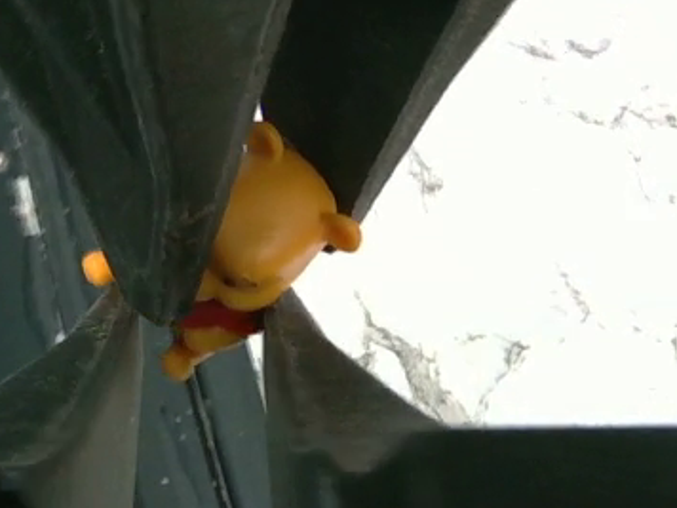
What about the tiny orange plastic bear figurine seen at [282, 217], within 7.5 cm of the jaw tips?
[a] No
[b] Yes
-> [b] Yes
